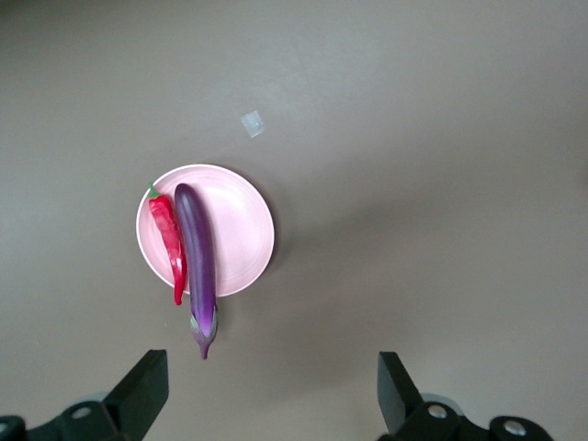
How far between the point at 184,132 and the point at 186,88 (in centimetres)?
5.9

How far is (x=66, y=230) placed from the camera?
538 millimetres

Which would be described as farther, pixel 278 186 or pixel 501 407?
pixel 501 407

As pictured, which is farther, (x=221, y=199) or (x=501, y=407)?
(x=501, y=407)

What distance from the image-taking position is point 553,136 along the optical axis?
0.480 meters

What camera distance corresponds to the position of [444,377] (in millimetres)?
586

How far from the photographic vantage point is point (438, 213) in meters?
0.514

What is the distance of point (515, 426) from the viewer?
94 millimetres

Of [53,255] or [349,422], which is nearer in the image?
[53,255]

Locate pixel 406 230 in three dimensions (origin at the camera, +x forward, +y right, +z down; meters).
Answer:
(0.522, 0.161, 0.008)

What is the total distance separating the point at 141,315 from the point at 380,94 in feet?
1.623

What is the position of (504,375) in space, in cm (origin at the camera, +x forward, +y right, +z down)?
(58.1, 34.3, 24.9)

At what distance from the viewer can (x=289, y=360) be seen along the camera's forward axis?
587 millimetres

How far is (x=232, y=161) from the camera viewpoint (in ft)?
1.651

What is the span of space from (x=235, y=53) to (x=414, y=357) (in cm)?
53.1

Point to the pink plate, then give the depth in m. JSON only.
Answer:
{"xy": [240, 230], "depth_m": 0.523}

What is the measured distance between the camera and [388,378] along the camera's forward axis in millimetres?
131

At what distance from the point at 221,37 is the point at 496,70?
1.184 ft
